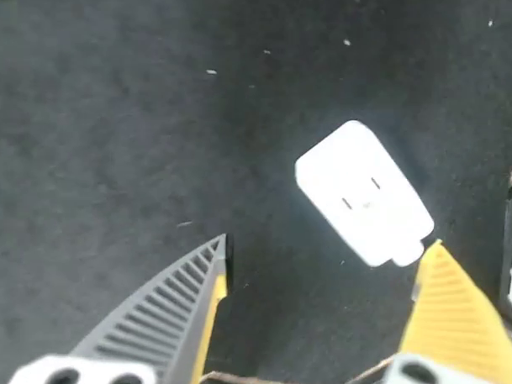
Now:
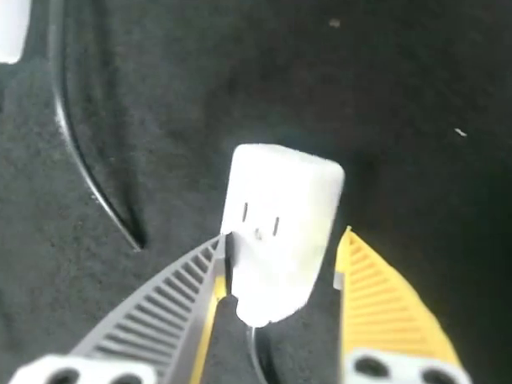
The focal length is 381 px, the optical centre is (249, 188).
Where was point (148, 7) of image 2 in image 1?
out of view
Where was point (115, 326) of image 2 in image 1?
on the gripper
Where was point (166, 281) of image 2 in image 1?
on the gripper
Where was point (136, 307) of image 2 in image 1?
on the gripper
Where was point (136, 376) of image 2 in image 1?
on the gripper
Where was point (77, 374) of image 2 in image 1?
on the gripper
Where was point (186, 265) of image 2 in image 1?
on the gripper
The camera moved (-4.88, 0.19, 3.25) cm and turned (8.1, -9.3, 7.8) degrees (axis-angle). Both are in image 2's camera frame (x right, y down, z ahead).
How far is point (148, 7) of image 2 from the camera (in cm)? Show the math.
Same point in image 1: out of view, so can't triangulate
Depth by eye: about 12.6 cm
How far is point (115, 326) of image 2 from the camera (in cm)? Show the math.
Same point in image 1: it moves with the camera, so can't triangulate
Depth by eye: about 8.9 cm
